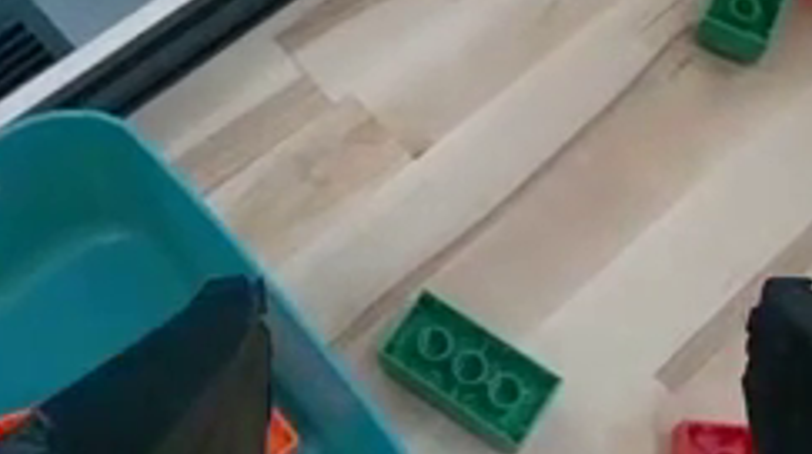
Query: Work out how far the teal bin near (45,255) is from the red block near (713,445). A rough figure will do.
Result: 0.27m
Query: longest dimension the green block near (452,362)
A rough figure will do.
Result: 0.06m
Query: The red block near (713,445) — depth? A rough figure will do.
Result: 0.40m
